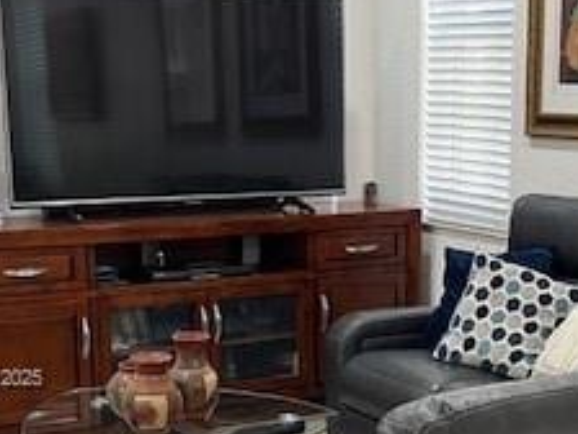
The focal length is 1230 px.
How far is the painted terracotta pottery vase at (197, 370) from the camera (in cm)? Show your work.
Opposite edges: (195, 329), (194, 421)
True span ≈ 25.6 cm
Apparent span = √((195 − 194)² + (421 − 329)²) = 92 px
Depth = focal length × true span ÷ apparent span = 1230 × 25.6 ÷ 92 = 342.3 cm
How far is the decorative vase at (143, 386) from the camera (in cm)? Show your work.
Opposite edges: (143, 349), (143, 433)
True span ≈ 23.0 cm
Apparent span = 433 − 349 = 84 px
Depth = focal length × true span ÷ apparent span = 1230 × 23.0 ÷ 84 = 336.8 cm
